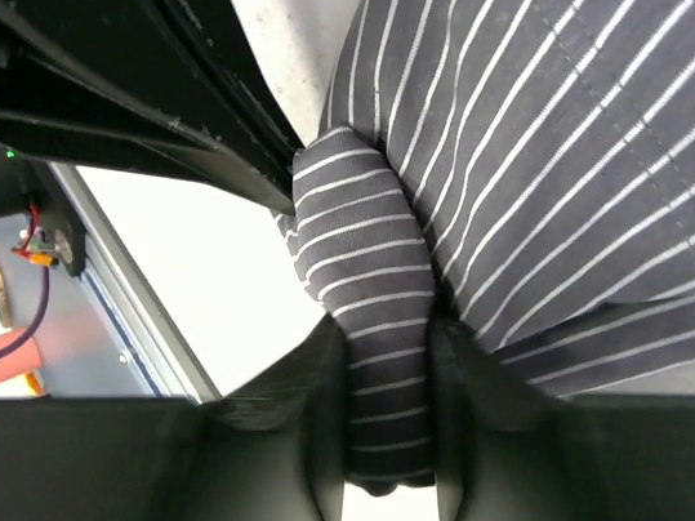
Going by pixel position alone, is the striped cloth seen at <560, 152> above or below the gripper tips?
above
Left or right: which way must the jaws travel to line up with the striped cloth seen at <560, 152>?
right
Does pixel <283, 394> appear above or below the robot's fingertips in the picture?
below
